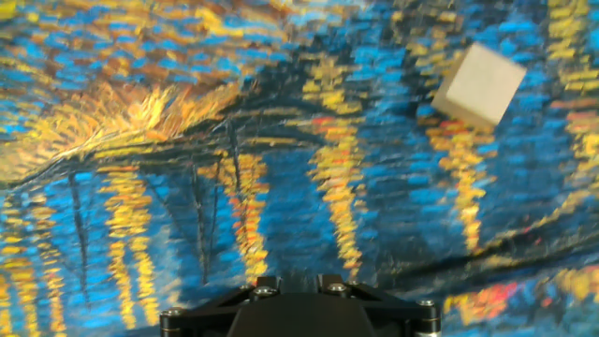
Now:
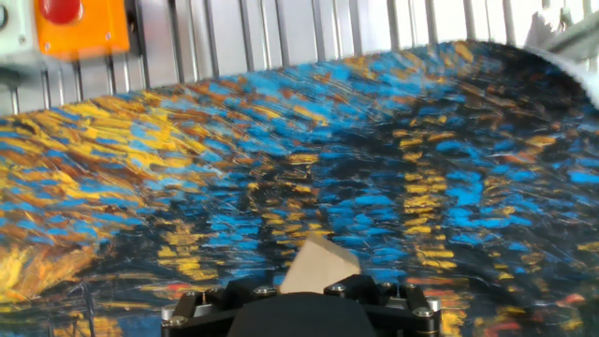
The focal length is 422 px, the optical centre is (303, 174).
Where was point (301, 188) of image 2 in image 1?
[445, 18]
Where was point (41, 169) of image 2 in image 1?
[183, 8]
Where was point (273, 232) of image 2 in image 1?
[417, 63]
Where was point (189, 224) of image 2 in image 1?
[333, 58]
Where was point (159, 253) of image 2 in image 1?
[303, 88]
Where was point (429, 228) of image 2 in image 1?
[571, 52]
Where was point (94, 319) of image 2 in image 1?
[239, 156]
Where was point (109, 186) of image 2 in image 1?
[252, 23]
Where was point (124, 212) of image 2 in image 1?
[268, 47]
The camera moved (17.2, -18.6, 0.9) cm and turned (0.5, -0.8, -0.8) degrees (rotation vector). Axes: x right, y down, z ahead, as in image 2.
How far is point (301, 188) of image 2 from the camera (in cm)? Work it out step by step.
Match in image 1: (445, 18)
Lens distortion: small
Without the rotation = (445, 18) rotated by (-0.5, 0.8, 0.8) degrees = (453, 23)
Parallax in y = 23 - 188 = -165 px
Pixels from centre = 23 - 174 = -151 px
Depth = (focal length * move down - pixels from centre * move ahead) / parallax = (422 * (-18.6) - (-151) * 0.9) / (-165) = (-7849.2 - (-135.9)) / (-165) = -7713.3 / (-165) = 46.7 cm
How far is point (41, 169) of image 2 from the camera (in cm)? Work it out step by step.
Match in image 1: (183, 8)
Lens distortion: small
Without the rotation = (183, 8) rotated by (-0.5, 0.8, 0.8) degrees = (192, 11)
Parallax in y = 11 - 169 = -158 px
Pixels from centre = 11 - 174 = -163 px
Depth = (focal length * move down - pixels from centre * move ahead) / parallax = (422 * (-18.6) - (-163) * 0.9) / (-158) = (-7849.2 - (-146.7)) / (-158) = -7702.5 / (-158) = 48.8 cm
